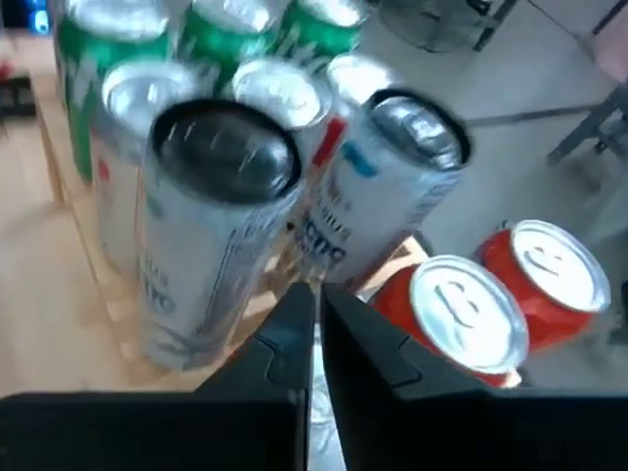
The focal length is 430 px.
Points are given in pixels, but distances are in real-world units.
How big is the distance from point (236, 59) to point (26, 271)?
0.313 metres

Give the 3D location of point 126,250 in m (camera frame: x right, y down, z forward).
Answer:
(-0.112, 0.009, 0.246)

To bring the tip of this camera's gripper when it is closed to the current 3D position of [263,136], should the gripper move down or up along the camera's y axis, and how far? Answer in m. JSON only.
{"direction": "up", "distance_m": 0.053}

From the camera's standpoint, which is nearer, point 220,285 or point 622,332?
point 220,285

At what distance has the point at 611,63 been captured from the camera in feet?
12.428

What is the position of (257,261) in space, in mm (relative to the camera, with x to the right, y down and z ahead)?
(-22, 10, 163)

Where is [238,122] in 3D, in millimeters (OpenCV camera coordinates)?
(-28, -42, 154)

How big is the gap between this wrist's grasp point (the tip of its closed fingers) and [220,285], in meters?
0.068

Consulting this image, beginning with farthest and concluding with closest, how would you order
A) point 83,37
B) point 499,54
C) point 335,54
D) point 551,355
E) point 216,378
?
point 499,54 → point 551,355 → point 335,54 → point 83,37 → point 216,378

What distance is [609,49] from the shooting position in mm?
3776

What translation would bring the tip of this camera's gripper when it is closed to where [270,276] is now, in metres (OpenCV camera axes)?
(-0.033, 0.011, 0.185)

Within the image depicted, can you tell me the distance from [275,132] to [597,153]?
128.78 inches

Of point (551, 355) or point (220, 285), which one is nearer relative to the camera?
point (220, 285)

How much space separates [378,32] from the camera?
9.476ft

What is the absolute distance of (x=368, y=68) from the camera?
280 mm

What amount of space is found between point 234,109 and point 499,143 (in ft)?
8.680

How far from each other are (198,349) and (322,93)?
15.8 cm

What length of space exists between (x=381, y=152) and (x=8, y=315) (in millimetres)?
384

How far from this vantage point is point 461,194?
2.116m

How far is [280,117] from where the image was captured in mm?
224

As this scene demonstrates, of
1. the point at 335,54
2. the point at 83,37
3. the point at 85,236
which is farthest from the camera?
the point at 335,54

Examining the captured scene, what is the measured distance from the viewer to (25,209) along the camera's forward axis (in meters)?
0.441

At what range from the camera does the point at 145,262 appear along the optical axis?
17.3 cm

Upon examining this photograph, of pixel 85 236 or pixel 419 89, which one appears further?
pixel 419 89

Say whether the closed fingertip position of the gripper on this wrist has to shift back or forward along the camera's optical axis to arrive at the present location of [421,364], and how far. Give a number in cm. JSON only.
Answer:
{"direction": "back", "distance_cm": 4.4}

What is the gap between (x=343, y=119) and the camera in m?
0.251

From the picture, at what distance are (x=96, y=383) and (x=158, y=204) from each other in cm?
31.0
